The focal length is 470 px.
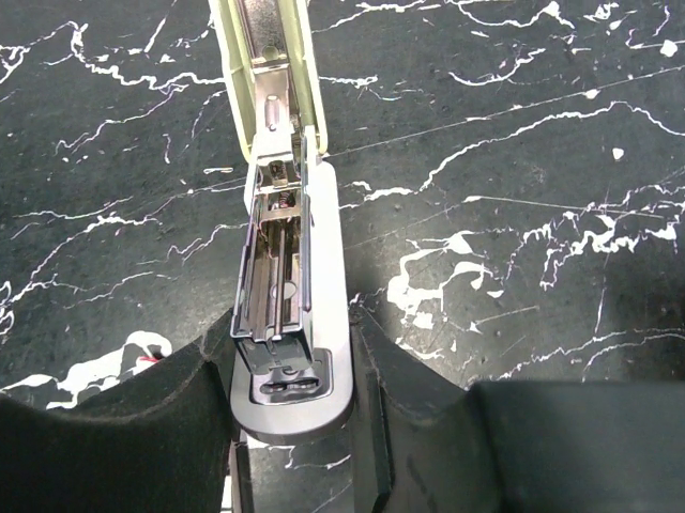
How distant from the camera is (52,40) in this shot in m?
0.204

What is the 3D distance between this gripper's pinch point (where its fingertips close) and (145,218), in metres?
0.091

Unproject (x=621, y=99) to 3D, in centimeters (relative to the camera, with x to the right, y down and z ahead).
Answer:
(11.4, -6.4, 19.4)

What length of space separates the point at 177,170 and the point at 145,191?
17 mm

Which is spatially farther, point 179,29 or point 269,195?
point 179,29

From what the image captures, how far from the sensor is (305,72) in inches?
5.70

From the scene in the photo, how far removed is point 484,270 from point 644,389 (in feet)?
0.521

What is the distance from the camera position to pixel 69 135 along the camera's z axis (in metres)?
0.200

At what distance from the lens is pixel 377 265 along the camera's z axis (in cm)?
19.1

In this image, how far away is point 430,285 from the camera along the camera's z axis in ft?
0.622

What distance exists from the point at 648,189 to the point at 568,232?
0.118ft

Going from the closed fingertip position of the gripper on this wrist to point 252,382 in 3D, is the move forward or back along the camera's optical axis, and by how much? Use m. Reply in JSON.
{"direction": "back", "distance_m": 0.038}

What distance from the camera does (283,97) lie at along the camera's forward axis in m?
0.138

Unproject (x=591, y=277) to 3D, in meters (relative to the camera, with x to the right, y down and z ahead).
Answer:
(0.099, 0.008, 0.188)

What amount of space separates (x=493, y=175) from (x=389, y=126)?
0.156ft

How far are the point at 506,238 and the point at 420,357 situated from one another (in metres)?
0.059

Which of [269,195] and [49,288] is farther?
[49,288]

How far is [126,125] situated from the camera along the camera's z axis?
199 millimetres

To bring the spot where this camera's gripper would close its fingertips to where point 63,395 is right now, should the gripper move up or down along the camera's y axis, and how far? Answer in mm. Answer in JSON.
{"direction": "down", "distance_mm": 40}

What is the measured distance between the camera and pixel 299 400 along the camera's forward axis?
107 mm

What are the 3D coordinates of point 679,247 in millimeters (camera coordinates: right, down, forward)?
(133, -4, 188)

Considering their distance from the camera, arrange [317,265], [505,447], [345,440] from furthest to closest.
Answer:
[345,440] → [317,265] → [505,447]

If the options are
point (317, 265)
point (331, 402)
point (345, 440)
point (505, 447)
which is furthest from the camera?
point (345, 440)

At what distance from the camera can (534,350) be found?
18.6cm

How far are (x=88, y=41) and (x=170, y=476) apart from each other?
208 millimetres

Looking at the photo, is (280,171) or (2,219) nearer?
(280,171)

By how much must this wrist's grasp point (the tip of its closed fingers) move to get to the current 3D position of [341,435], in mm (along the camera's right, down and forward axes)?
(15, 53, 37)
